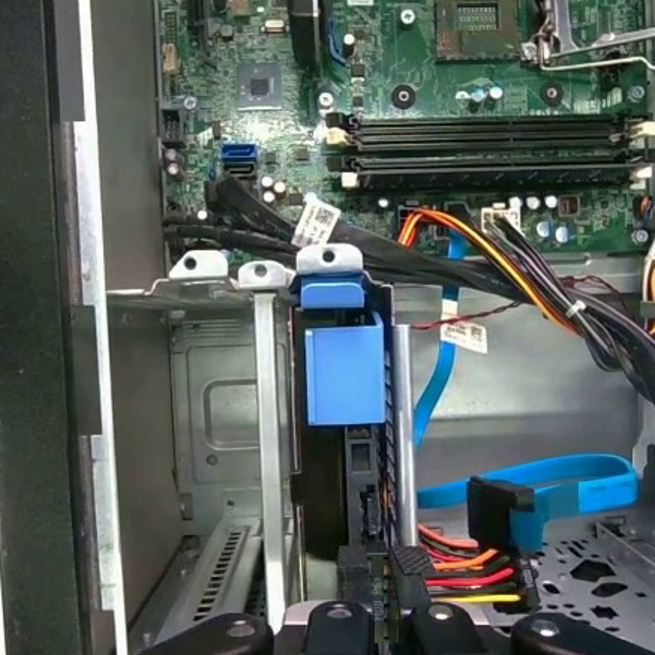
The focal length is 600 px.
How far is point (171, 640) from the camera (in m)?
0.10
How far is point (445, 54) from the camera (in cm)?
29.5
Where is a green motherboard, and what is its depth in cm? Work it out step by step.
Pixel: (412, 48)
Edge pixels: (161, 115), (642, 115)
Apparent size = 642 - 161 = 481 px
True size ≈ 24.0 cm
Depth = focal length * true size / apparent size = 600 * 24.0 / 481 = 29.9 cm
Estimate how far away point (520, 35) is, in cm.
29.6
